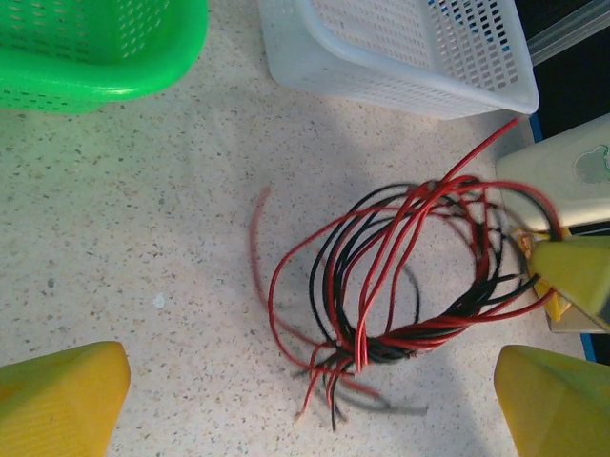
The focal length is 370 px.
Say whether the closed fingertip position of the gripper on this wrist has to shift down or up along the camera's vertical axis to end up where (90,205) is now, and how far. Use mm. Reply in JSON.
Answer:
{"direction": "up", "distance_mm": 49}

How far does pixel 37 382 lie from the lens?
70mm

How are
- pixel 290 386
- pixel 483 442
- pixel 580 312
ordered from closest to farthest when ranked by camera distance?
pixel 290 386, pixel 483 442, pixel 580 312

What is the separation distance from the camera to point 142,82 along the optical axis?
0.18 m

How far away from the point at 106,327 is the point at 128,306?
17 mm

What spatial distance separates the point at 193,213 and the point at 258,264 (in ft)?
0.21

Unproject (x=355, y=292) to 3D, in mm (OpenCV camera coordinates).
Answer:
(47, 60, 346)

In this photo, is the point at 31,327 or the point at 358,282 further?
the point at 358,282

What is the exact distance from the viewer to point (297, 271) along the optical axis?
1.037 ft

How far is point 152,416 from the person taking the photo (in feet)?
0.76

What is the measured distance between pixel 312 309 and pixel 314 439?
100 mm

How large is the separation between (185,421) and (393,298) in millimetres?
210

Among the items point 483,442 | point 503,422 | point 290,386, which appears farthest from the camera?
point 503,422

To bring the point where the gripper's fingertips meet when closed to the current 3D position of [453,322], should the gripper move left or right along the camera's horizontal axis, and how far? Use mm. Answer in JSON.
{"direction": "right", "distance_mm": 85}

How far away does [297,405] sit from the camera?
0.29 metres

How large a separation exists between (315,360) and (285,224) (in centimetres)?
11.6

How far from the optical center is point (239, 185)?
0.995 feet

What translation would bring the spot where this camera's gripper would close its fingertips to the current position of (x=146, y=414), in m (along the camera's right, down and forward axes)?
(-0.100, 0.082, 0.136)

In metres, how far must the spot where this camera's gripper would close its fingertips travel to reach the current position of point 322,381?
0.23

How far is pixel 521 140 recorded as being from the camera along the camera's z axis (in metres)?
0.63

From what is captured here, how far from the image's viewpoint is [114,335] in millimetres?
230

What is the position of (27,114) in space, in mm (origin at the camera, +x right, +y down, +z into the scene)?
(-174, -71, 230)

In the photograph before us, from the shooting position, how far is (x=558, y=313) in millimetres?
492

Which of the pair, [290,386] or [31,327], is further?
[290,386]

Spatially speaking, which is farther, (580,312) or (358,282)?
(580,312)

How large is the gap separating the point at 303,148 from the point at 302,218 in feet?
0.23

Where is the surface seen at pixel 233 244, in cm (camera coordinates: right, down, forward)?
(-5.5, 1.3, 28.9)
